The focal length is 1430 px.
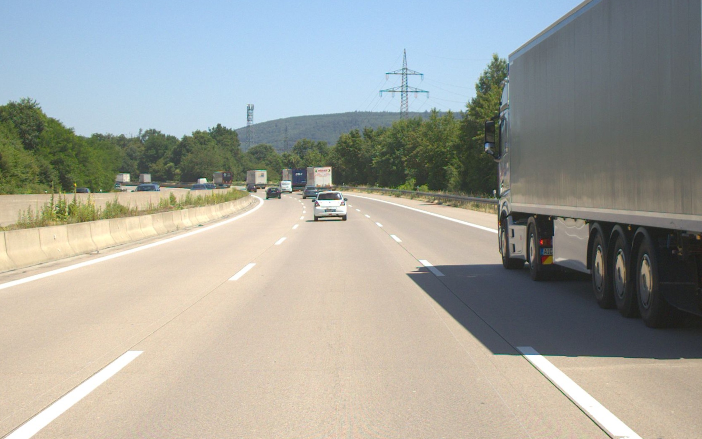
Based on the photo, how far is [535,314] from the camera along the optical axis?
671 inches

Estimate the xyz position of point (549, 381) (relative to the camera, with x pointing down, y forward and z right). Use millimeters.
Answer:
(1252, 11138, 1539)

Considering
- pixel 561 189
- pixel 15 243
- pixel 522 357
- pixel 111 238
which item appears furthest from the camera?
pixel 111 238

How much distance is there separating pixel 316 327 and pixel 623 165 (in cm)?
422

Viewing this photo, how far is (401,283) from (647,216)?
735cm

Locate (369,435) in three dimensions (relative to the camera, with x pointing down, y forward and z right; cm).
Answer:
(131, 873, 11)

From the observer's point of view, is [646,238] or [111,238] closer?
[646,238]

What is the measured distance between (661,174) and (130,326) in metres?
6.10

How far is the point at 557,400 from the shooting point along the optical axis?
33.5 ft

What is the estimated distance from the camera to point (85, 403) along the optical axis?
10204mm

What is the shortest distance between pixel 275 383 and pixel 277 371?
0.54 metres

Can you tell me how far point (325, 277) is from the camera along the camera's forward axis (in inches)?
978

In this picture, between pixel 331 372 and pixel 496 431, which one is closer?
pixel 496 431

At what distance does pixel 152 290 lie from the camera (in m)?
22.4

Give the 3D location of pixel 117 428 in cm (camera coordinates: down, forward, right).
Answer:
(131, 907, -147)

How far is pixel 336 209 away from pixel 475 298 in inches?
2052

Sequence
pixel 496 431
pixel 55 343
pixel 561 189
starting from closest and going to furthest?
pixel 496 431 < pixel 55 343 < pixel 561 189

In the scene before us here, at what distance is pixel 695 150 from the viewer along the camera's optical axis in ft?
44.8

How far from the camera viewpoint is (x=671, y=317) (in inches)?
616

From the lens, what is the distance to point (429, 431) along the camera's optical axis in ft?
29.1

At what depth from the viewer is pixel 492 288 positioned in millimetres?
21217

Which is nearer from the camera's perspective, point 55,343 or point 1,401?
point 1,401

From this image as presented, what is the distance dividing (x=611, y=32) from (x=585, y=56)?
1.98 metres
